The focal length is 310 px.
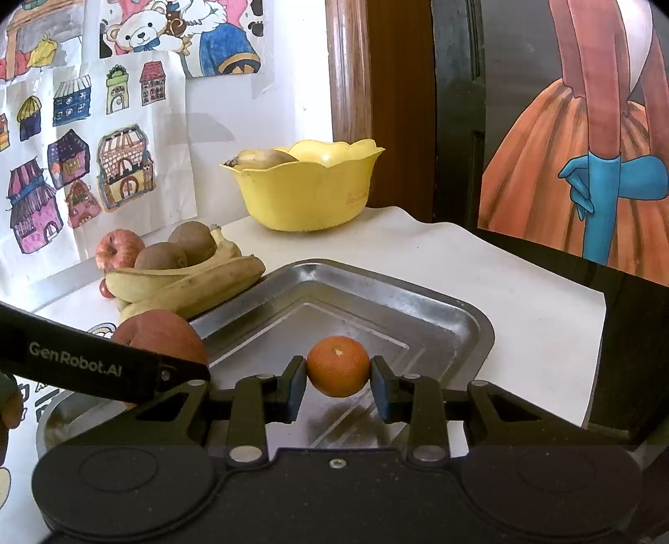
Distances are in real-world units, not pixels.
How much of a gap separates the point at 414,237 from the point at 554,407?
26.3 centimetres

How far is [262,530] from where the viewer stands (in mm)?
36

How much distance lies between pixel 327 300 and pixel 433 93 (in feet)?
1.69

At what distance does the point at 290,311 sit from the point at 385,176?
33.5 centimetres

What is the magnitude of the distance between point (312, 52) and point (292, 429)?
1.789 feet

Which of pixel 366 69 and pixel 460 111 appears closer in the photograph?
pixel 366 69

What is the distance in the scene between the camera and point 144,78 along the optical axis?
28.1 cm

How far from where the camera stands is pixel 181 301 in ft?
0.70

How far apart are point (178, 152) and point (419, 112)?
0.43m

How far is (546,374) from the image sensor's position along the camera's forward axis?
0.591 ft

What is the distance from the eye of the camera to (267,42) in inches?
15.08

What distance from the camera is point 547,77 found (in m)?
0.38

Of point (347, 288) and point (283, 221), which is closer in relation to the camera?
point (347, 288)

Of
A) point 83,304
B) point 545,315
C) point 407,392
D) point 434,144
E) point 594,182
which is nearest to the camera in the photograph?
point 407,392

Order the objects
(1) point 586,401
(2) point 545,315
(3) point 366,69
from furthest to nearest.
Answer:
(3) point 366,69, (2) point 545,315, (1) point 586,401

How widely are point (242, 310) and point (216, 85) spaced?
1.141 feet

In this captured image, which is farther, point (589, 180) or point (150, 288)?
point (589, 180)

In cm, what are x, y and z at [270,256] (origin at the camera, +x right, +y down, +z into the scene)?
(-7.9, -3.7, 35.3)

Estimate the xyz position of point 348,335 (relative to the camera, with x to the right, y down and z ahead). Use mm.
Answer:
(7, 35, 230)

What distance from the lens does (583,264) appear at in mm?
511

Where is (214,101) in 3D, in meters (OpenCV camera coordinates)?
(-0.183, -0.275, 0.374)

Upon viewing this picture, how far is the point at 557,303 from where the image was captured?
0.822 ft

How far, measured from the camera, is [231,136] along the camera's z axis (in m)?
0.42
